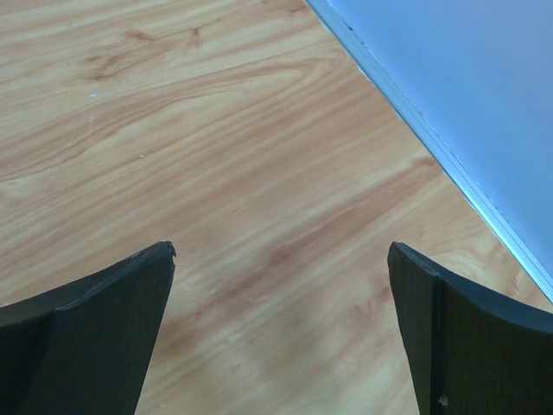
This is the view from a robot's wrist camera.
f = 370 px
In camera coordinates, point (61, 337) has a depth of 3.2 in.
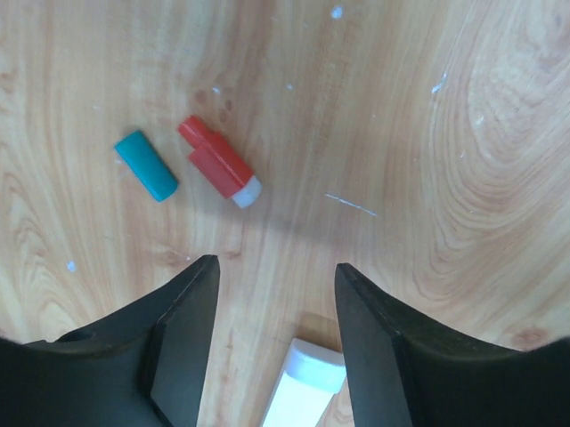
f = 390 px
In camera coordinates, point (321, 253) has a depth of 6.9 in.
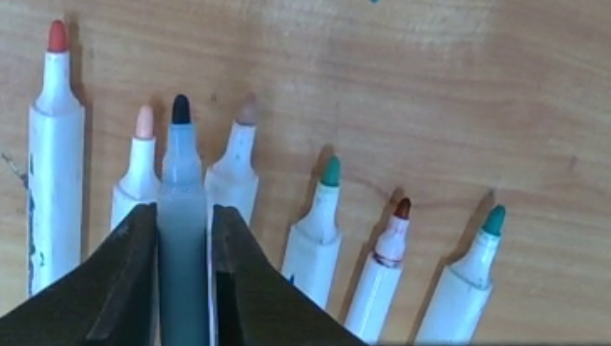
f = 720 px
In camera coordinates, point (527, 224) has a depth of 7.6 in.
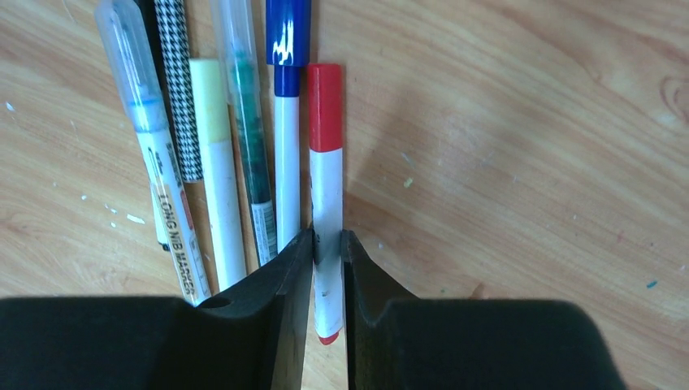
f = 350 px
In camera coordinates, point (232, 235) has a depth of 5.9 in.
